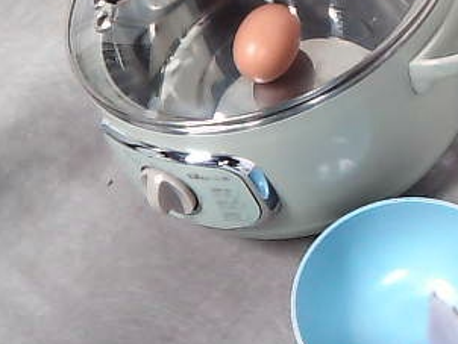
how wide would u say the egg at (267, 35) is about 4.3 cm
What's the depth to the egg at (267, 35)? about 45.0 cm
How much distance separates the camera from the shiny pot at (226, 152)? about 36.8 cm
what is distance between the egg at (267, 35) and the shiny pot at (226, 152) about 11.9 cm
